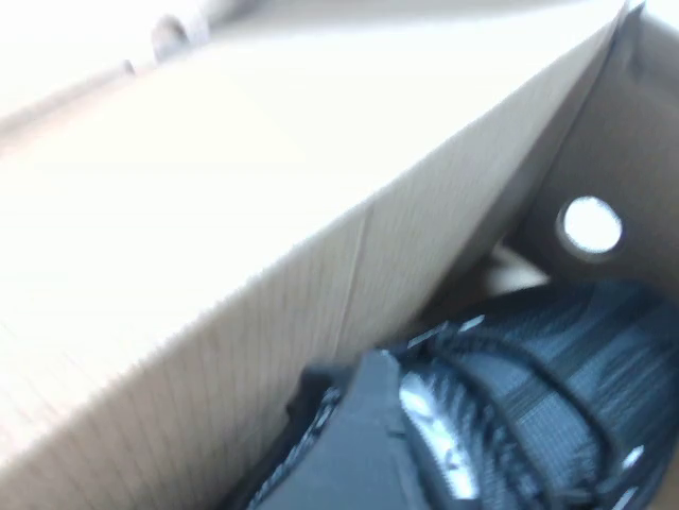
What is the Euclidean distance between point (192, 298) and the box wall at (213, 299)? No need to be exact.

5 mm

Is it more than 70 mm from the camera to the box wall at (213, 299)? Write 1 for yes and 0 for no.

1

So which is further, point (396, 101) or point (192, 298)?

Point (396, 101)

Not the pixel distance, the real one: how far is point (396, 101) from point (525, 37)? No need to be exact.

53 mm

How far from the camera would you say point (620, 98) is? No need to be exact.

240 mm

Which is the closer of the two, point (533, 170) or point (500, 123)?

Point (500, 123)

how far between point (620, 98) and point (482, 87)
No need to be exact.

79 mm

